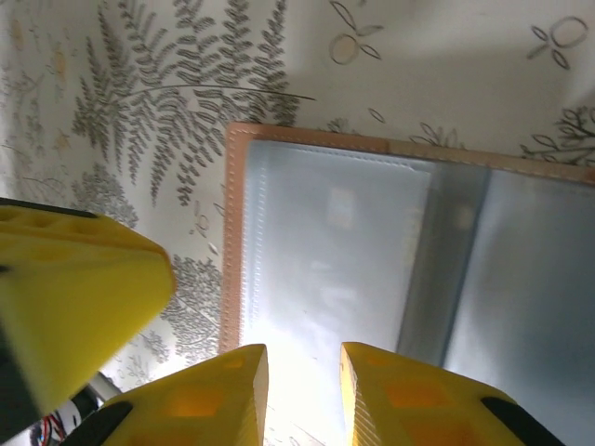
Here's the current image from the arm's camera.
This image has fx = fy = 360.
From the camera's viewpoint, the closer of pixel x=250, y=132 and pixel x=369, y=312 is pixel x=369, y=312.
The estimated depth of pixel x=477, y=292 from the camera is 3.4 in.
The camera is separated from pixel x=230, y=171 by 5.4 in.
